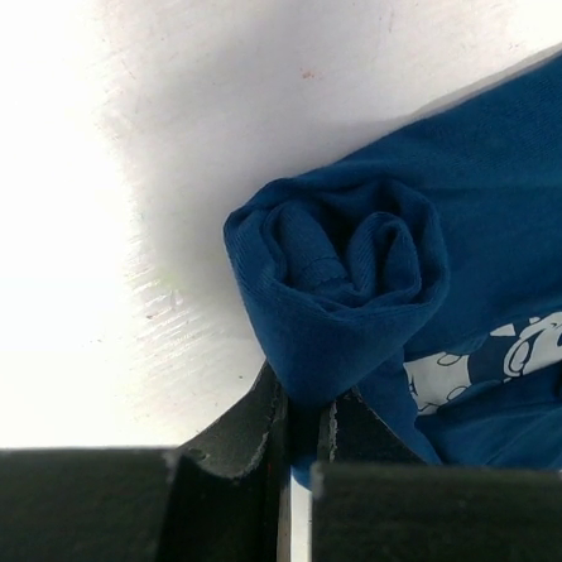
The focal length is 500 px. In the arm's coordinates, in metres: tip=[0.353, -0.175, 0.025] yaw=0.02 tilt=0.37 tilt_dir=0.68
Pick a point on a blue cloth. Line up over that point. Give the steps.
Blue cloth: at (515, 268)
Going straight down, the gripper lands at: (303, 332)
Gap right in the image: about 0.067 m
Gap up in the image: about 0.019 m
Image right, in the arm's axes = (cos(yaw), sin(yaw)) = (cos(0.02), sin(0.02)) = (1.000, 0.020)
Image up, in the arm's axes = (-sin(yaw), cos(yaw)) = (-0.020, 1.000)
Move = gap right * image right + gap up * image up = 0.067 * (1.000, 0.020) + 0.019 * (-0.020, 1.000) = (0.067, 0.020) m
Goal = tip + move = (0.353, -0.175) + (0.067, 0.020) = (0.420, -0.155) m
Length of the move = sqrt(0.067^2 + 0.020^2) = 0.070 m
Lined up already (within 0.02 m)? 0.070 >= 0.02, so no
